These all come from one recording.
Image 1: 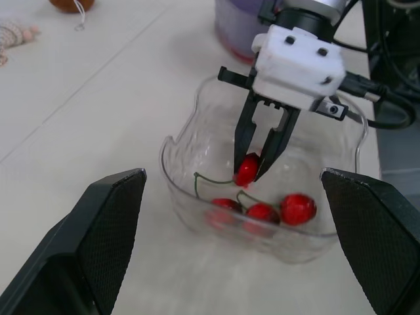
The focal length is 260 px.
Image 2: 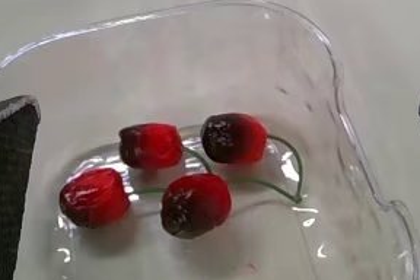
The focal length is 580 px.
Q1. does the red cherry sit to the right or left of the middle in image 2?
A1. left

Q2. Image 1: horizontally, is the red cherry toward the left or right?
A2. right

